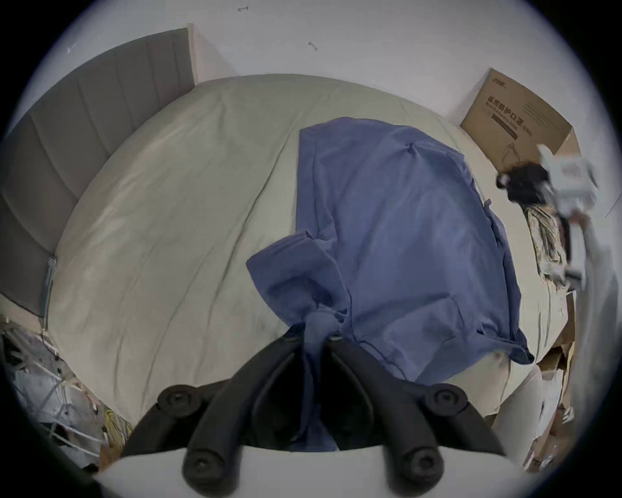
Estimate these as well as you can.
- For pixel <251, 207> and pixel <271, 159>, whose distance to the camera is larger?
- pixel <271, 159>
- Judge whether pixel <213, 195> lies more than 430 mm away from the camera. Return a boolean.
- false
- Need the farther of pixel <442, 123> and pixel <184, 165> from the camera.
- Pixel <442, 123>.
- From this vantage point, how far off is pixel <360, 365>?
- It's roughly 65 mm from the lens.
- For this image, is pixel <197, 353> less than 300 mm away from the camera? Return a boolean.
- true
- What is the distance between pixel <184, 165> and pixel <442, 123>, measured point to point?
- ~1003 mm
